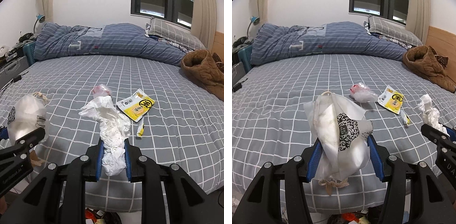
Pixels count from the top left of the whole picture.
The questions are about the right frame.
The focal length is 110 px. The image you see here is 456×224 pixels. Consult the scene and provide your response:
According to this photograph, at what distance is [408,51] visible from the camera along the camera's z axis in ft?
1.997

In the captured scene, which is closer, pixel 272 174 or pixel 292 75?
pixel 272 174

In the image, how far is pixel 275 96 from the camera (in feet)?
1.106

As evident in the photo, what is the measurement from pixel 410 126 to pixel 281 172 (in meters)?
0.314

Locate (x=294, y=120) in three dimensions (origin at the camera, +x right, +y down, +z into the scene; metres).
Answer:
(-0.132, 0.023, 0.263)

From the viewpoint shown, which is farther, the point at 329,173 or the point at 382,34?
the point at 382,34

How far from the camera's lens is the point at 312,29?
27.97 inches

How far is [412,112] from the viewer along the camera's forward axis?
1.022 ft

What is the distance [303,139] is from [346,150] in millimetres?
169

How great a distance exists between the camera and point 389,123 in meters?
0.274

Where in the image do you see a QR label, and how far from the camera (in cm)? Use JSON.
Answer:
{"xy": [342, 134], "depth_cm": 9.1}

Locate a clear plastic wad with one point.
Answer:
[363,94]

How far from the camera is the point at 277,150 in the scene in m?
0.192

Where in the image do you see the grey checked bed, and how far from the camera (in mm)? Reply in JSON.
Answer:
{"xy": [277, 89], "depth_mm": 374}

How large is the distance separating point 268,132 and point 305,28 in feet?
3.260

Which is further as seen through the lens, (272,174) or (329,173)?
(329,173)

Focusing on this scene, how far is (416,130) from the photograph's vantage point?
0.251m

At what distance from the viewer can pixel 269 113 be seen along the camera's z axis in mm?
277

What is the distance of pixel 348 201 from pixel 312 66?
0.658 m

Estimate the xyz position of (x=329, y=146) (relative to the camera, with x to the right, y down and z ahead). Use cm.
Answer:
(-1.2, 3.0, 8.9)
